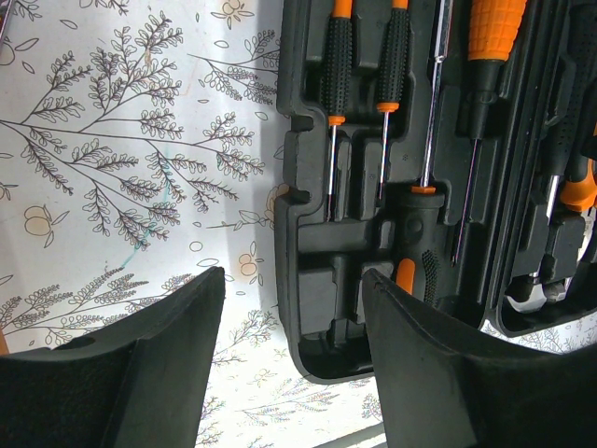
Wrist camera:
Which is farther out, the spot at pixel 136,214 or the spot at pixel 455,117? The spot at pixel 455,117 is the farther one.
Give an estimate of the distance between the spot at pixel 136,214 and the spot at pixel 455,117. I need it in cm. A rough figure will do. I'd say 18cm.
For this photo, is the spot at pixel 321,378 or the spot at pixel 343,46 closer to the camera? The spot at pixel 343,46 is nearer.
Need depth of the spot at pixel 30,194 from the camera. I need it in cm. A rough figure will do. The camera is 15cm from the spot at pixel 30,194.
Quick one: depth of the spot at pixel 86,325? I need it in cm. A rough figure will do. I'd say 18cm.
How long would a straight line from the spot at pixel 30,194 to the spot at pixel 343,46 be? I need it in cm. A rough figure will do. It's about 15cm.
Report the depth value at the spot at pixel 252,205. I need it in cm. A rough figure will do. The depth is 19cm.
